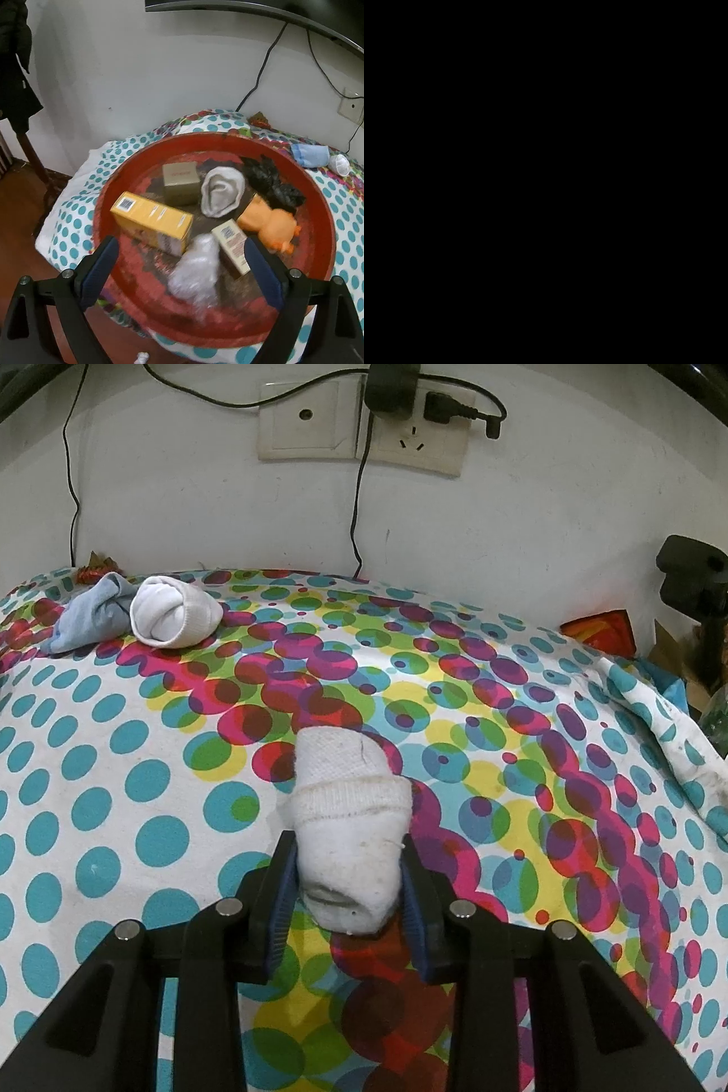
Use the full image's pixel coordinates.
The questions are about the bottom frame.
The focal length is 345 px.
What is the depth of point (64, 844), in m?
0.12
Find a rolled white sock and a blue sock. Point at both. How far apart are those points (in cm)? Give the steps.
Rolled white sock: at (351, 813), depth: about 10.7 cm
Blue sock: at (94, 614), depth: about 18.5 cm
Gap in the image plane: about 21.7 cm
Depth gap = 18.5 - 10.7 = 7.8 cm
Distance = sqrt(gap in the image plane^2 + depth gap^2) = sqrt(21.7^2 + 7.8^2) = 23.1 cm
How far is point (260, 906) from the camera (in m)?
0.08
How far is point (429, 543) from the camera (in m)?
0.25
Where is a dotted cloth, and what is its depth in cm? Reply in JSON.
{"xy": [100, 813], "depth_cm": 12.9}
